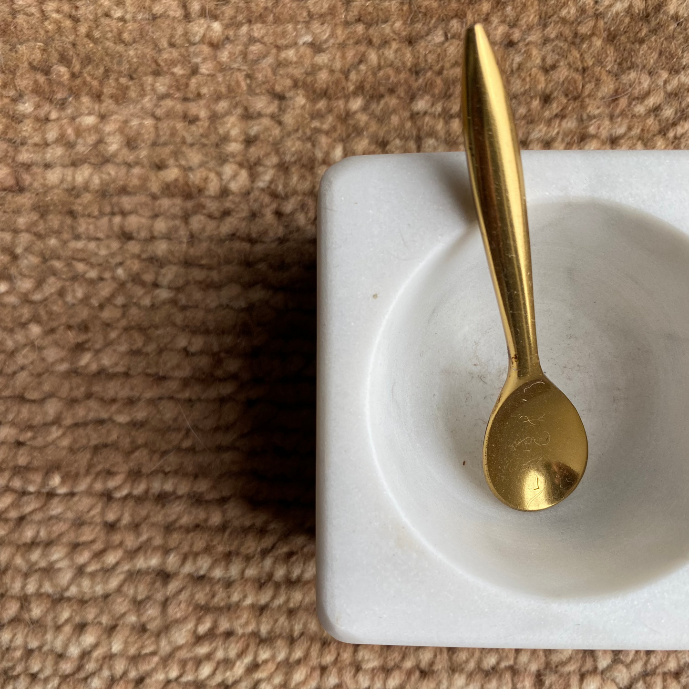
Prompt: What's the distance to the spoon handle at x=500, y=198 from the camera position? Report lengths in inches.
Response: ~6.1 in

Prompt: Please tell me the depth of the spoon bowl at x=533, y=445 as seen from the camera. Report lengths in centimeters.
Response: ~17.0 cm

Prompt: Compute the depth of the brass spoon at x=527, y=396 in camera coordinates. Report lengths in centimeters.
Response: ~16.8 cm

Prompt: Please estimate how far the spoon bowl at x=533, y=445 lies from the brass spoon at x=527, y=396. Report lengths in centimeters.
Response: ~0.8 cm

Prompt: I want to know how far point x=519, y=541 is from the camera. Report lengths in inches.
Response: ~6.7 in

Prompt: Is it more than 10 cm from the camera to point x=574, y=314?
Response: Yes

